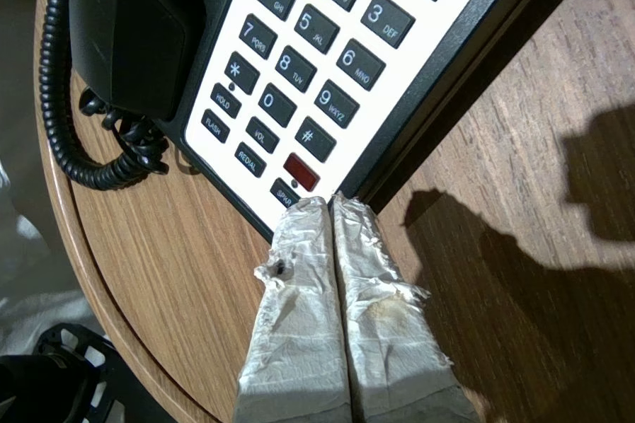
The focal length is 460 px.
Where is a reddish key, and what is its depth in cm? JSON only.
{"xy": [301, 172], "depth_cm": 16.6}
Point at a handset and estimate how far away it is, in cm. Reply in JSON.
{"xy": [131, 47], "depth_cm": 16.7}
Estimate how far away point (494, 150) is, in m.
0.158
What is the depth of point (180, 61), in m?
0.178
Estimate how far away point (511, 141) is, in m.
0.154
